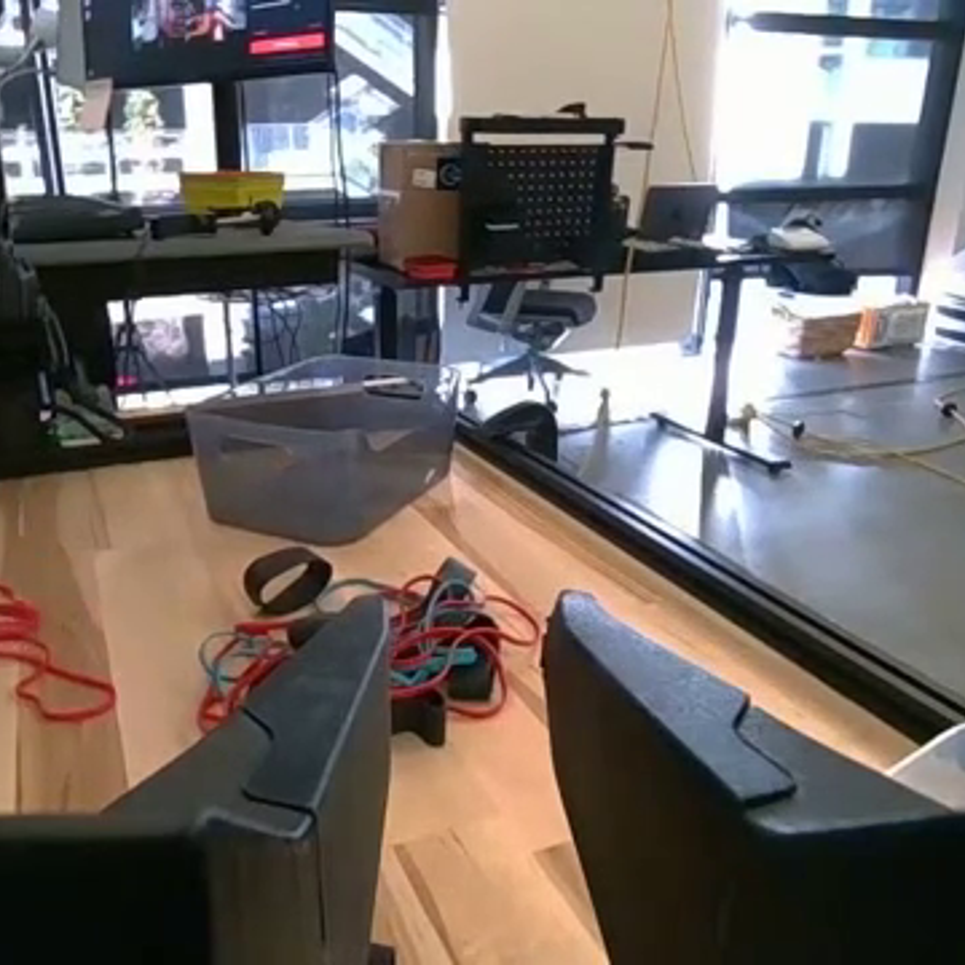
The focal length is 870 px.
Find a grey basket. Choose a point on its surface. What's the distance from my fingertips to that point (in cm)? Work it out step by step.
Where the fingertips would meet: at (479, 635), depth ~ 10.9 cm
Grey basket: at (320, 443), depth ~ 54.5 cm
Ahead = object depth - fingertip depth = 54.5 - 10.9 = 43.6 cm
Right of the fingertips ~ -5.7 cm
Down from the fingertips ~ -4.6 cm
Straight-line distance = sqrt(ahead**2 + right**2 + down**2) = sqrt(43.6**2 + (-5.7)**2 + (-4.6)**2) = 44.2 cm
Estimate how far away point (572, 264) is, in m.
2.523
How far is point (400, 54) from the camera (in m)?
3.448
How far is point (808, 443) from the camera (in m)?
3.459
